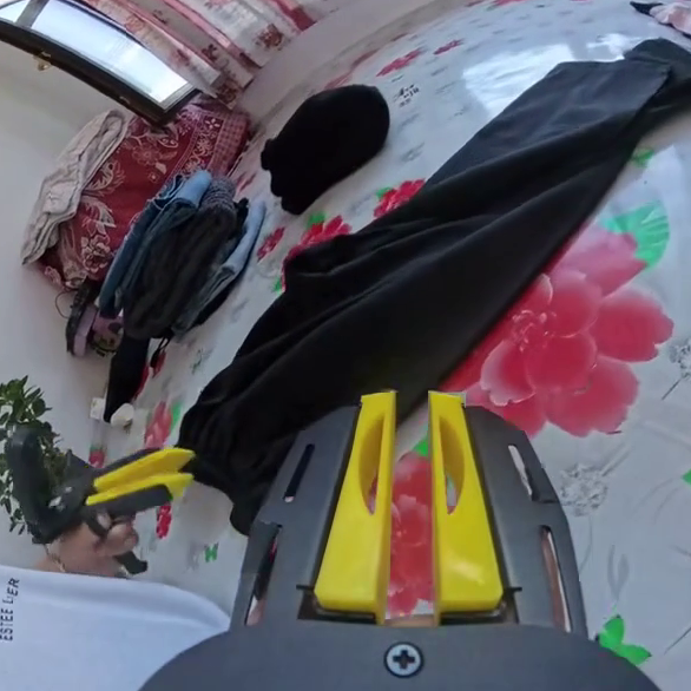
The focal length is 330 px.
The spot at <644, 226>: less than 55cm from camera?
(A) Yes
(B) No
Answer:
A
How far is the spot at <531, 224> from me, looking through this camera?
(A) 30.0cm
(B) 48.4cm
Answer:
A
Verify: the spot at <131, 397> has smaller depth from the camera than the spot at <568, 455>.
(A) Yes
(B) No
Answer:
B
